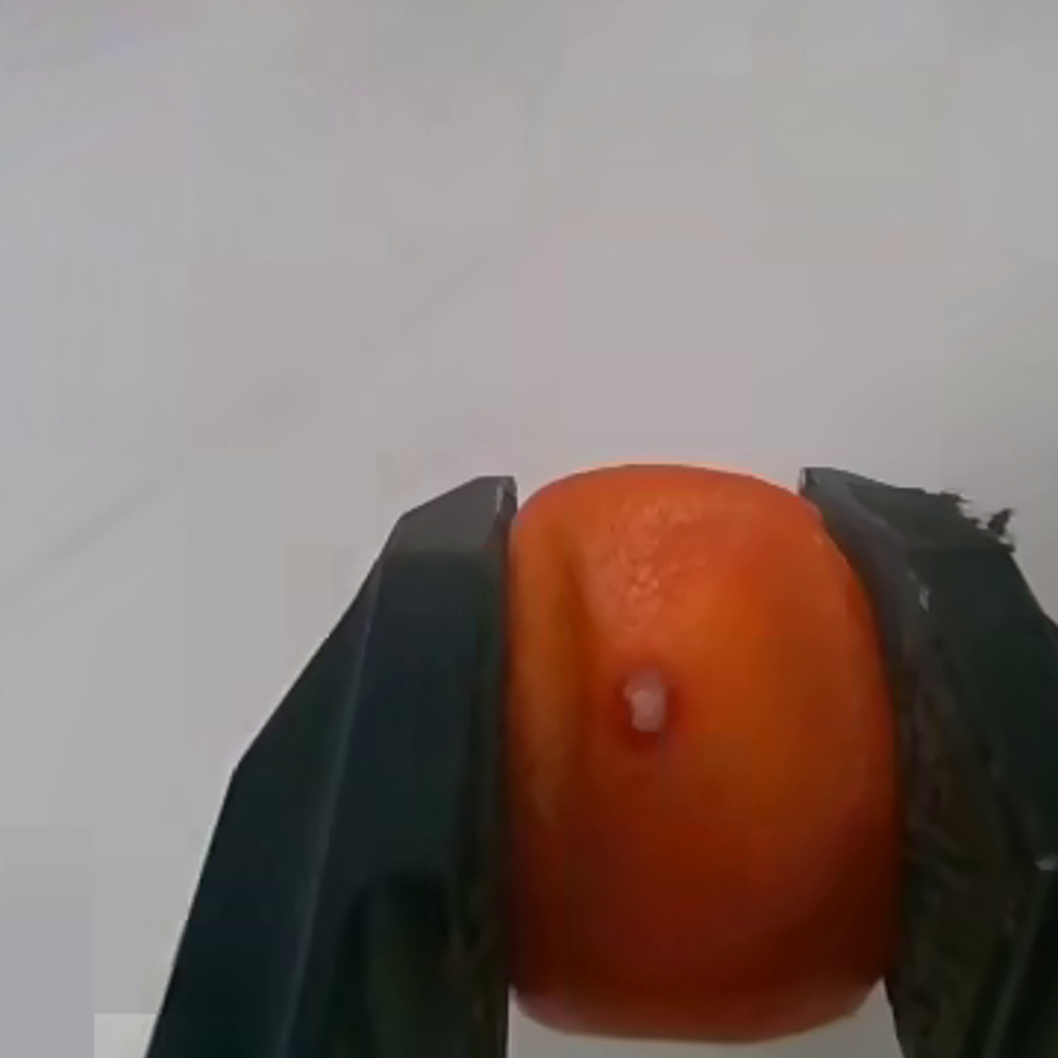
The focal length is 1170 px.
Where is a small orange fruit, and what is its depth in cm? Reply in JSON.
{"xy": [703, 827], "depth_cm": 7.0}
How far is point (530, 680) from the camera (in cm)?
7.5
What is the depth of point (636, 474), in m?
0.090
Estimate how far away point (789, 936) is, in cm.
7.0
